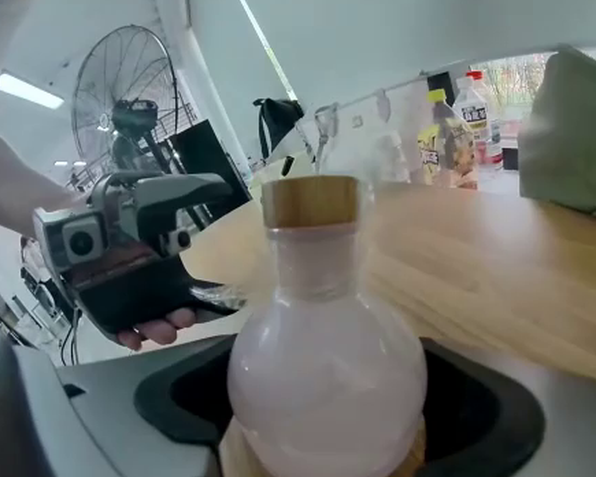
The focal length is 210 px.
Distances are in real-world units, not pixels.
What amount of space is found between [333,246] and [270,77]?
1427mm

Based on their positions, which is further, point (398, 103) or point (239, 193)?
point (239, 193)

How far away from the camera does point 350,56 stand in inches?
20.10

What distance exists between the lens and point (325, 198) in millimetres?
72

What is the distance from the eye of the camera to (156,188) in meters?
0.121

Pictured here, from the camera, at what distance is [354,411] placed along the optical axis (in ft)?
0.199

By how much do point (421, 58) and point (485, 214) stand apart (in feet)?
1.339

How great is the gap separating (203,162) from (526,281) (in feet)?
6.669

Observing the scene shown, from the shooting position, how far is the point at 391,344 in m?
0.071

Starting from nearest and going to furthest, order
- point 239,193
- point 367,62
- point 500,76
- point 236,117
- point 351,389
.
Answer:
point 351,389
point 500,76
point 367,62
point 239,193
point 236,117

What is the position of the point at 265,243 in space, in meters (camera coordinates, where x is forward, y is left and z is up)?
(0.382, 0.060, -0.009)

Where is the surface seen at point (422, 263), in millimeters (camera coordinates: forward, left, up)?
(164, -111, -23)

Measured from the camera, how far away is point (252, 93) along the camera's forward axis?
1481mm

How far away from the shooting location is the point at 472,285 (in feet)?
0.397

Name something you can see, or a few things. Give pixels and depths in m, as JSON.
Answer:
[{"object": "flask", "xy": [325, 362], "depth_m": 0.068}]

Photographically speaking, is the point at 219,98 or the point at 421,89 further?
the point at 219,98

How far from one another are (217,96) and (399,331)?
3.353 metres

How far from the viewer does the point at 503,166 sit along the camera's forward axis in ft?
1.056
